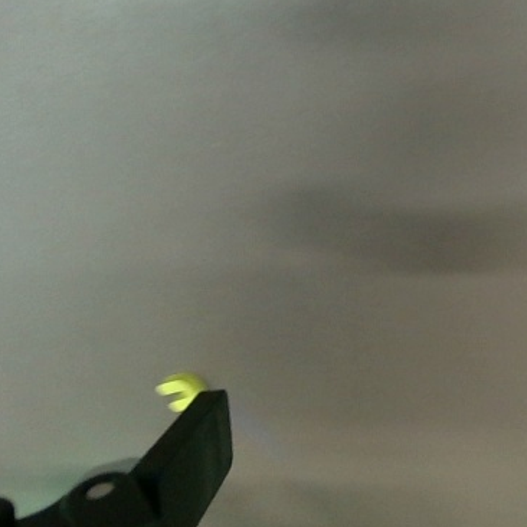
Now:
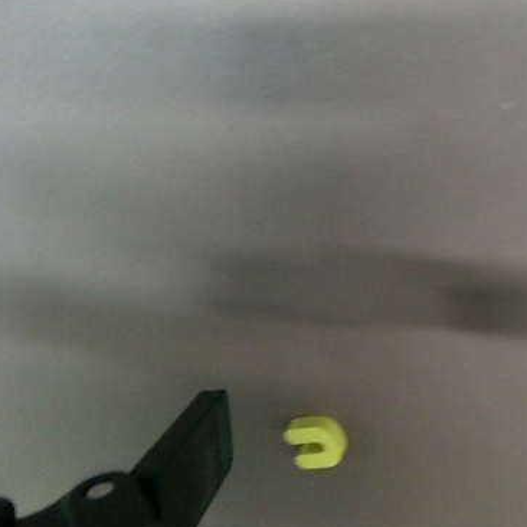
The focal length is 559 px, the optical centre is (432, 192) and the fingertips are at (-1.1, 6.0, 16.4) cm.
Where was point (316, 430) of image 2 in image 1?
[178, 382]
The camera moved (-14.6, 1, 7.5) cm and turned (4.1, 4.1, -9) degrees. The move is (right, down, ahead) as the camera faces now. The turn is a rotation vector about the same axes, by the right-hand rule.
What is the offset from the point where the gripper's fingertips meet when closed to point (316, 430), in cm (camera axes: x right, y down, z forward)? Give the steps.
In image 1: (178, 382)
Lens distortion: small
Corrected for the turn = (178, 382) rotated by (-4.1, -4.1, 9) degrees = (89, 387)
Parallax in x = 89 - 316 = -227 px
Pixels from centre = 89 - 432 = -343 px
Depth = (focal length * move right - pixels from centre * move ahead) / parallax = (559 * (-14.6) - (-343) * 7.5) / (-227) = (-8161.4 - (-2572.5)) / (-227) = -5588.9 / (-227) = 24.6 cm
Right of the camera = (x - centre x) * depth / focal length = (316 - 432) * 24.6 / 559 = -5.1 cm
Down from the camera = (y - centre y) * depth / focal length = (430 - 192) * 24.6 / 559 = 10.5 cm
Offset = (right, down, depth) - fingertips = (-5.1, 10.5, 24.6) - (-1.1, 6.0, 16.4) = (-4.0, 4.5, 8.2) cm
Would the fingertips close on that exact spot? no
